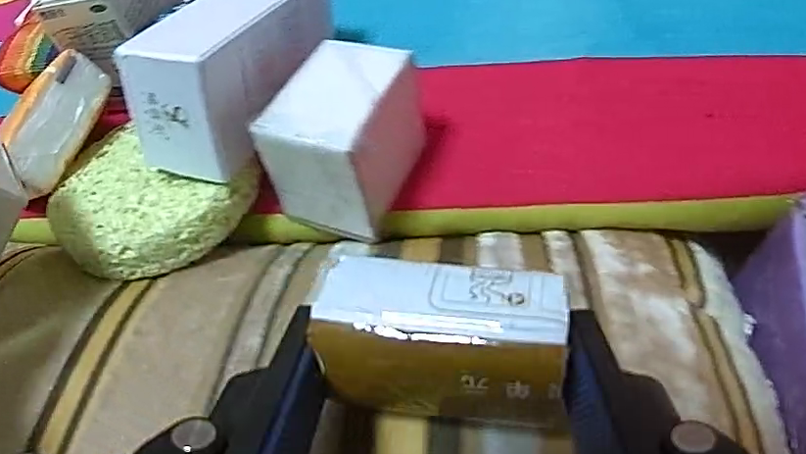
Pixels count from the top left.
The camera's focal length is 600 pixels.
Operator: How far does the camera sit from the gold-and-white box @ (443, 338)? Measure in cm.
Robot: The gold-and-white box @ (443, 338) sits about 9.7 centimeters away.
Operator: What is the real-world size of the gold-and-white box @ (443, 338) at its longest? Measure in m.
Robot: I'd guess 0.044 meters.
